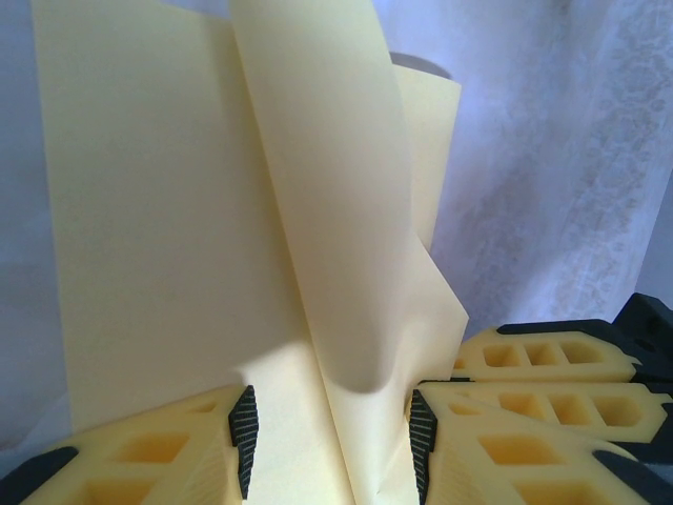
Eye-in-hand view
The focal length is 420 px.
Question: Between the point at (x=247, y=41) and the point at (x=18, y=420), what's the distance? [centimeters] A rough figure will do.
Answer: approx. 7cm

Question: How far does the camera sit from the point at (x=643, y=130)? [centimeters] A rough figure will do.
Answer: approx. 30cm

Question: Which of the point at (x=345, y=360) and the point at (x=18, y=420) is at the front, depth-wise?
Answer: the point at (x=18, y=420)

